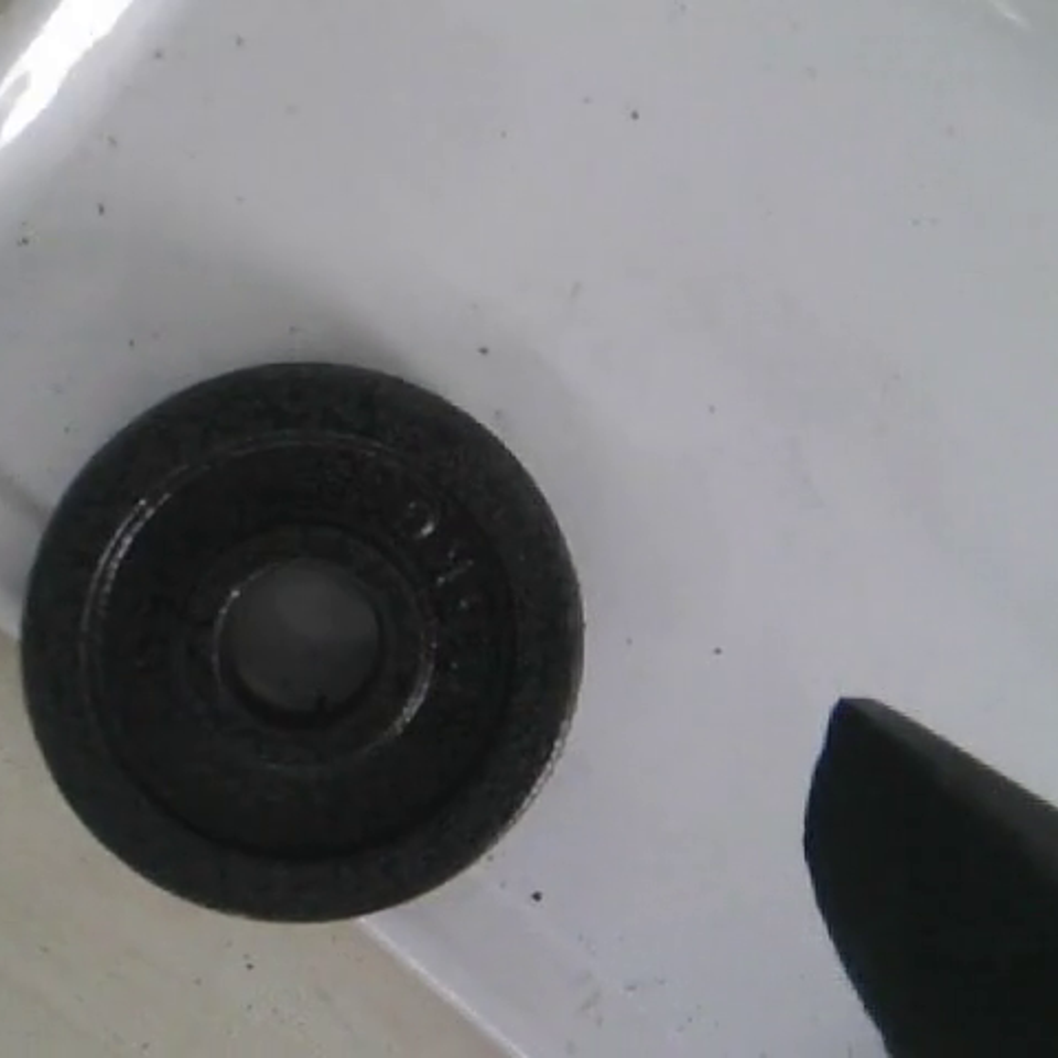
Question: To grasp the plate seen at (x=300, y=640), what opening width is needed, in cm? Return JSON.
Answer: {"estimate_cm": 9.2}

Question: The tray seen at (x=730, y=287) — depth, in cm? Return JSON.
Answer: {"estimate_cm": 18.9}

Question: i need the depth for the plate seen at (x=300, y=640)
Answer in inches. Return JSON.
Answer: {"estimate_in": 7.6}

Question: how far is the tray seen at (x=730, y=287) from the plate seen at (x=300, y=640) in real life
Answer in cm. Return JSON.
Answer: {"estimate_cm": 9.7}

